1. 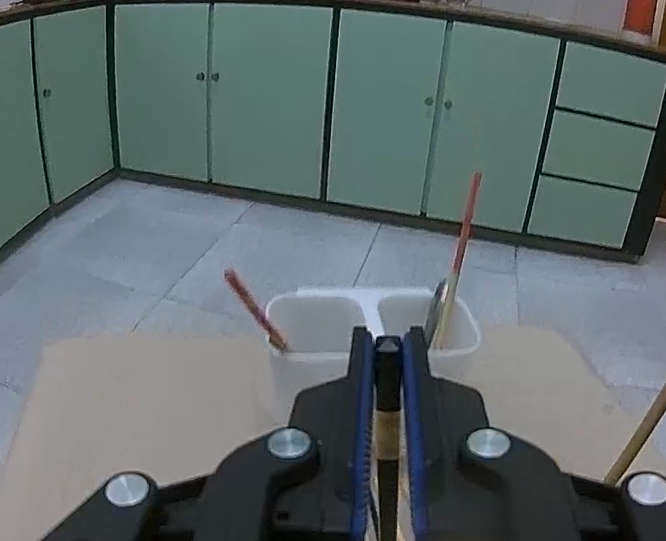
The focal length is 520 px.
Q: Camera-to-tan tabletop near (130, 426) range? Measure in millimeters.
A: 413 mm or so.
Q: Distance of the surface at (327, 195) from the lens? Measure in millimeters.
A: Depth: 1877 mm.
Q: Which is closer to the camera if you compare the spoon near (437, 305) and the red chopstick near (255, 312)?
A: That would be the red chopstick.
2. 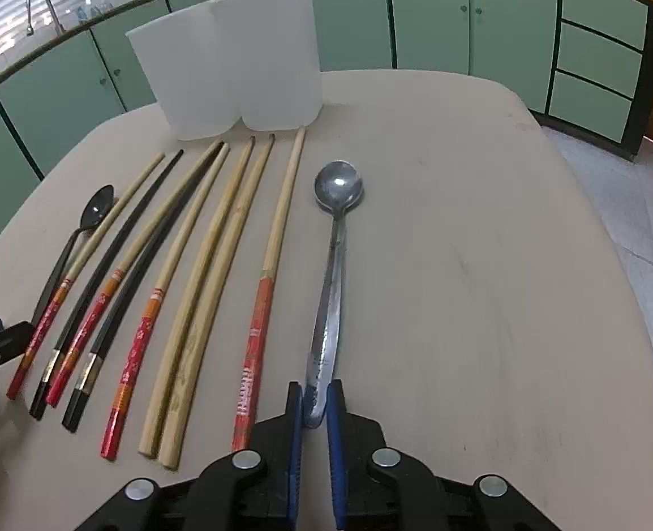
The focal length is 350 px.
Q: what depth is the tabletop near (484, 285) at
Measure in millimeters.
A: Approximately 144 mm.
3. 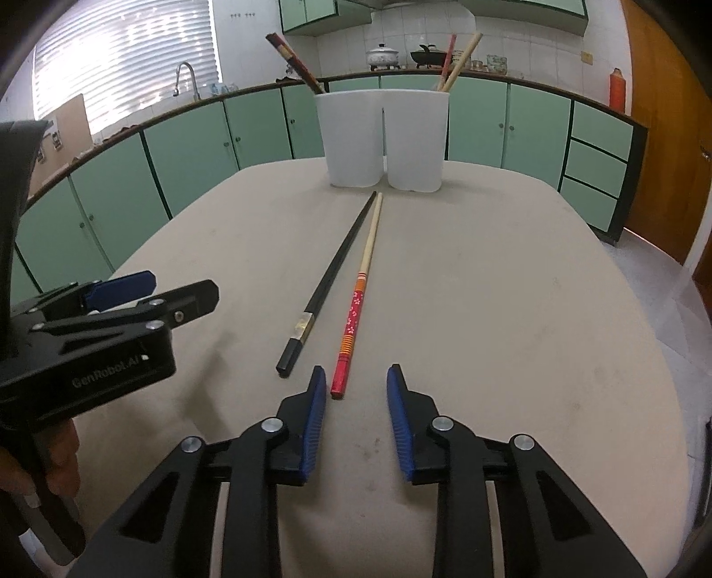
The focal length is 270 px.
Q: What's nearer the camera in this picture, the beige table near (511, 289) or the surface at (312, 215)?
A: The beige table near (511, 289) sits closer.
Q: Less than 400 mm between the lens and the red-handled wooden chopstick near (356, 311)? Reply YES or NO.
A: YES
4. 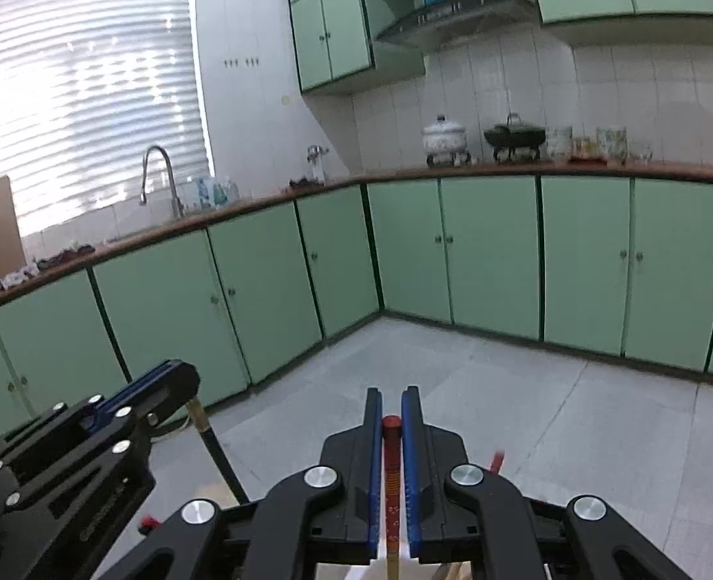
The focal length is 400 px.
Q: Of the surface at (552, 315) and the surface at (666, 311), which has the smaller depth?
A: That would be the surface at (666, 311).
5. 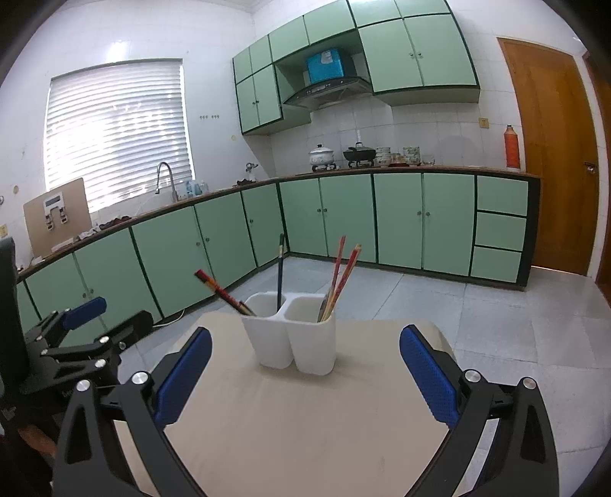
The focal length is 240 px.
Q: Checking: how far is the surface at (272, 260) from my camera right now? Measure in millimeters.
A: It's about 2199 mm away.
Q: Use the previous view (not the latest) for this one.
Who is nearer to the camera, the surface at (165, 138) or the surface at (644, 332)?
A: The surface at (644, 332) is the nearer one.
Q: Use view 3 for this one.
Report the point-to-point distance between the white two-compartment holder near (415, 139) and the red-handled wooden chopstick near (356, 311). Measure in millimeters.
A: 210 mm or so.
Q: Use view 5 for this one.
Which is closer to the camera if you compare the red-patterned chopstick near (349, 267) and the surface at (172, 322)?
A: The red-patterned chopstick near (349, 267) is the nearer one.
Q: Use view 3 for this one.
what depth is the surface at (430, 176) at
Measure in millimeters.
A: I'd estimate 279 mm.
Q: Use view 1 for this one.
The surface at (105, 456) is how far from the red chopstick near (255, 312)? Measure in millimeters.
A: Roughly 211 mm in a straight line.
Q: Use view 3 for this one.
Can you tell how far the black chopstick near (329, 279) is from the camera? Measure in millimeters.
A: Its depth is about 184 mm.
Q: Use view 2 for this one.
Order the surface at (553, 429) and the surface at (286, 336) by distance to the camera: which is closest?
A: The surface at (553, 429) is nearer.
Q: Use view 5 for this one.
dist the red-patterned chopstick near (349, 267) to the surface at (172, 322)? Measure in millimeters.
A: Approximately 1590 mm.
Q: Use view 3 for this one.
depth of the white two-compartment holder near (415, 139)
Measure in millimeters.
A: Looks like 249 mm.
